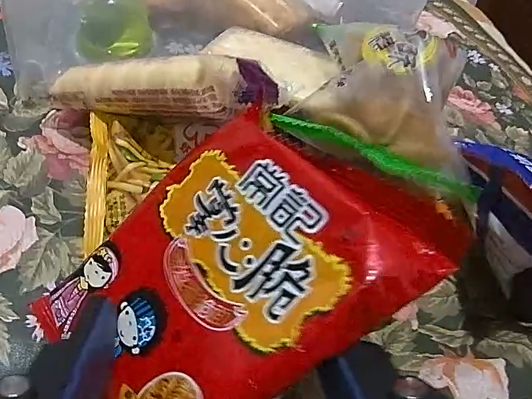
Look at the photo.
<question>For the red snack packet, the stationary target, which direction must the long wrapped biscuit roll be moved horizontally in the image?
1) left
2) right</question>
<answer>2)</answer>
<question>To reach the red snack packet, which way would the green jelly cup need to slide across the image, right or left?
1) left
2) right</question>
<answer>2)</answer>
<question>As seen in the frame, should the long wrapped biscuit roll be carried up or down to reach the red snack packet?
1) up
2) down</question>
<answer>2)</answer>
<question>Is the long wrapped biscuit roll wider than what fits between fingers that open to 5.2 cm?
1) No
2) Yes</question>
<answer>1)</answer>
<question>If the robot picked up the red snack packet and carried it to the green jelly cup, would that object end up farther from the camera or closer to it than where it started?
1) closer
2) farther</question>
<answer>2)</answer>
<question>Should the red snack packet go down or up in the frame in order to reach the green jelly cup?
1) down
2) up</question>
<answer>2)</answer>
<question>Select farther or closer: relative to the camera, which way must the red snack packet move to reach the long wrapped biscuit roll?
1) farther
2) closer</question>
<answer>1)</answer>
